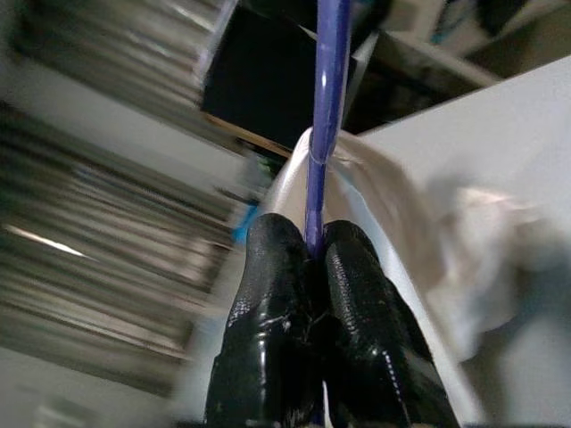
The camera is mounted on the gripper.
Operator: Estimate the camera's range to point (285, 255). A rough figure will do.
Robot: 7 cm
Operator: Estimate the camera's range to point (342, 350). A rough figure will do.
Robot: 6 cm
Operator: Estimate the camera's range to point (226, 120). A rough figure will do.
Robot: 92 cm
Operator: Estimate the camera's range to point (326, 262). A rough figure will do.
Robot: 8 cm
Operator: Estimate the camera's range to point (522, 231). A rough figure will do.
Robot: 25 cm
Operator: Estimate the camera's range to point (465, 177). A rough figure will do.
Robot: 33 cm
